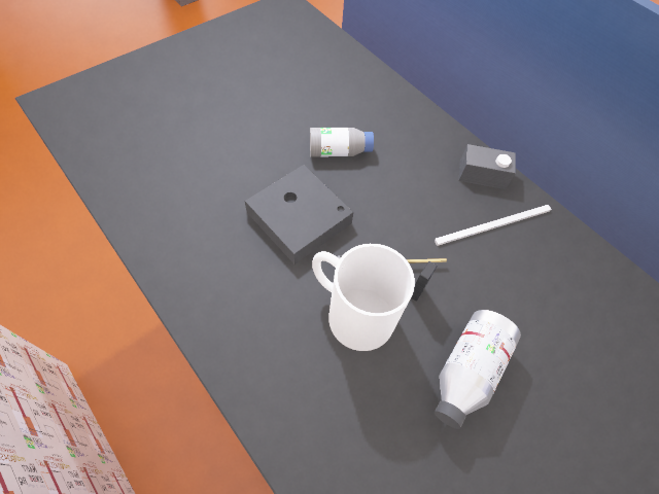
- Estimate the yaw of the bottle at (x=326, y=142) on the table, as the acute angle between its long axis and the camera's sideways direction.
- Around 4 deg
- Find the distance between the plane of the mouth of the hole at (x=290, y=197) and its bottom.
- Around 1.0 centimeters
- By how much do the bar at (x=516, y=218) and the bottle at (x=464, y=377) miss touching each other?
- Around 11.3 centimeters
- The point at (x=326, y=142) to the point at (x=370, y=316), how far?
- Around 30.8 centimeters
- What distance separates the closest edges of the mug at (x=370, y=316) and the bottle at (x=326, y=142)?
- Around 20.2 centimeters
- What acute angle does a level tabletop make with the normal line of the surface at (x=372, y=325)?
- Around 0 deg
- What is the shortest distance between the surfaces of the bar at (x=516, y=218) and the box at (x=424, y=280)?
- Around 6.7 centimeters
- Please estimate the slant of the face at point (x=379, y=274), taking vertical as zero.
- Around 0 deg
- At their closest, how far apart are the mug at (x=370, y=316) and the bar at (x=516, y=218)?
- Around 11.1 centimeters
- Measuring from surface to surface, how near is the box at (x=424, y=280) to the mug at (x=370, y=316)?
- Around 2.8 centimeters
